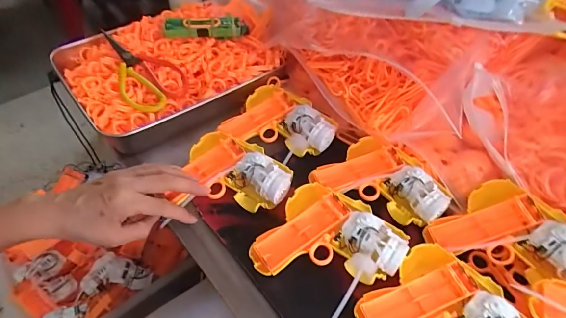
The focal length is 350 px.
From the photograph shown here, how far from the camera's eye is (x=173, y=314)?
45.2 cm

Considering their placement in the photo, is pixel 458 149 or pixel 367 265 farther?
pixel 458 149

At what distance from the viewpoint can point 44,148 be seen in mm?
1416

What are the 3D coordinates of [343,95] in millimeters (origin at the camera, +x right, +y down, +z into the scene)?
(79, -84, 464)

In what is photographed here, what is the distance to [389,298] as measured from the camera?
0.336 metres

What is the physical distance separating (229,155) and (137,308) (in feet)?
1.092

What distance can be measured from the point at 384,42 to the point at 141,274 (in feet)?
1.713

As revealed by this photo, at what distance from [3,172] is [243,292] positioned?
1.454 metres

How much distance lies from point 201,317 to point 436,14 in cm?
46.3

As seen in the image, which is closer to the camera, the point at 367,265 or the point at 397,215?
the point at 367,265

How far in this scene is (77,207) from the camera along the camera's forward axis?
346mm

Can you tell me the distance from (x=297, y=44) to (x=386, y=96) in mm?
159

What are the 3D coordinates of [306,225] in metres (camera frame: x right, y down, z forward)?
(0.026, 0.074, 0.387)

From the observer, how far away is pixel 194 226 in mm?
400

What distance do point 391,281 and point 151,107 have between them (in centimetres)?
36.1

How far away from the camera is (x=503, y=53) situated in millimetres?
436

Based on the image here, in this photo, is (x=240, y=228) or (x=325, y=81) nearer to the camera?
(x=240, y=228)

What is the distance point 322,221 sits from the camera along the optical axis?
15.32 inches

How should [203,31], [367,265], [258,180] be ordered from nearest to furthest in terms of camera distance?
[367,265] < [258,180] < [203,31]

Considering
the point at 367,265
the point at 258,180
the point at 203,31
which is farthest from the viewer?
the point at 203,31

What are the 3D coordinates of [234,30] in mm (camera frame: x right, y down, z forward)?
(-73, -194, 535)

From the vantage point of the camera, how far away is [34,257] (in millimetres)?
582

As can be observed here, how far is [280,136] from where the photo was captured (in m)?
0.487
